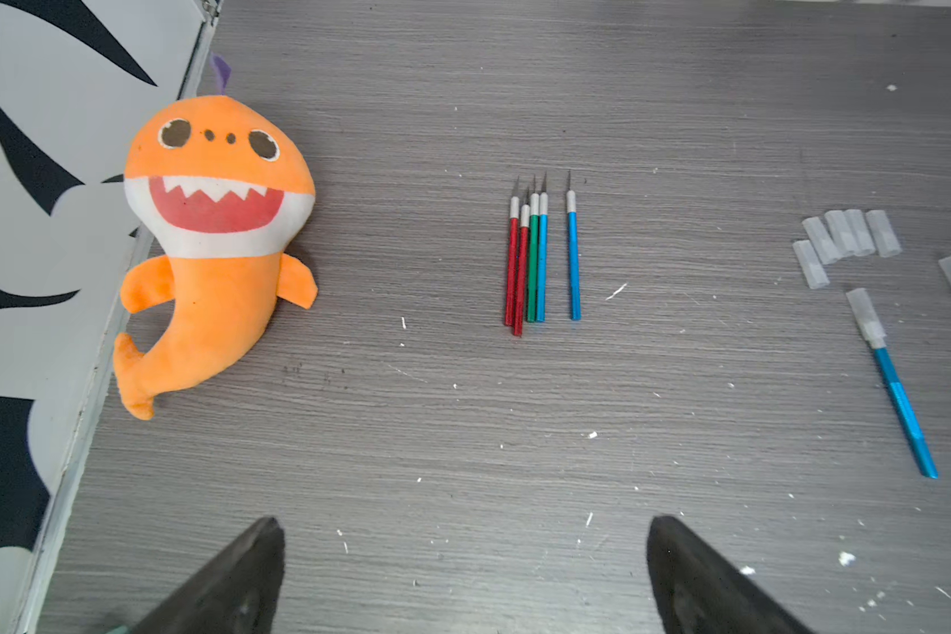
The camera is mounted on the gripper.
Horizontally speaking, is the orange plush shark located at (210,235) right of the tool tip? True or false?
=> false
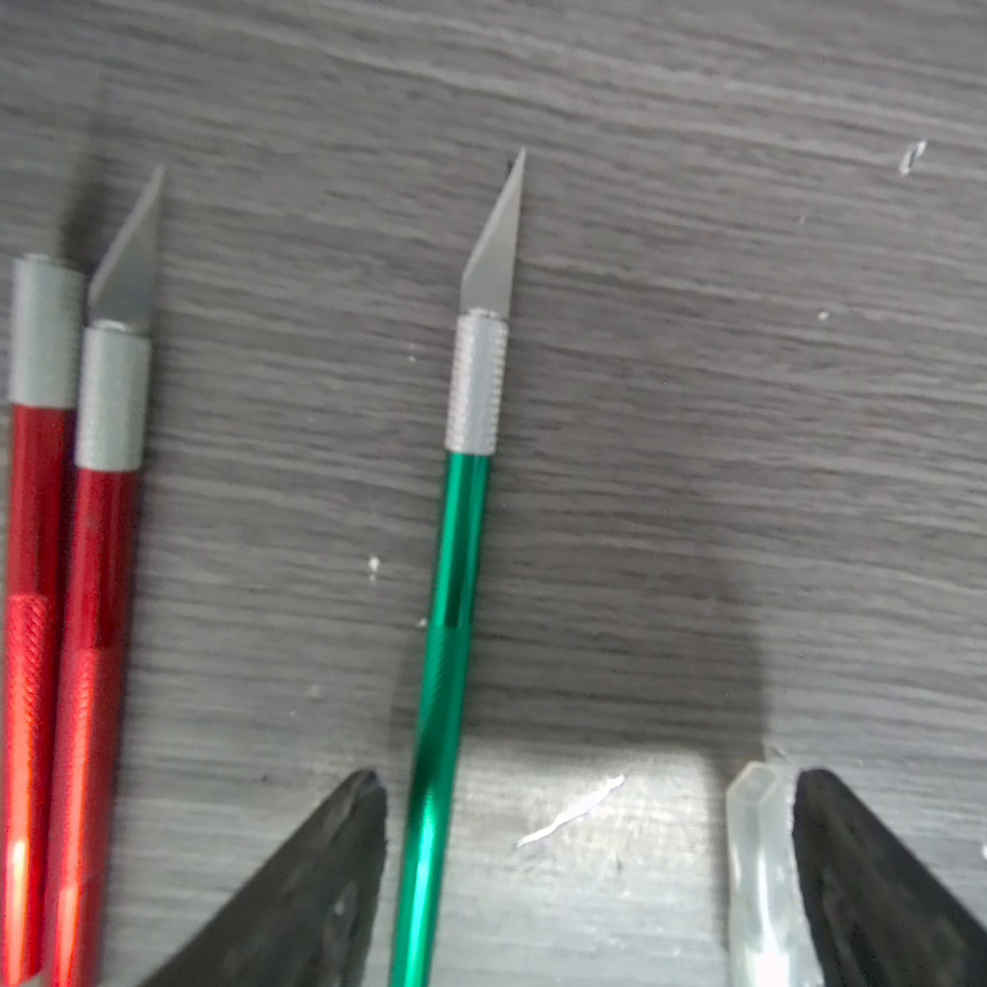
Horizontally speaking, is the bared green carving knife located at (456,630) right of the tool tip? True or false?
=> false
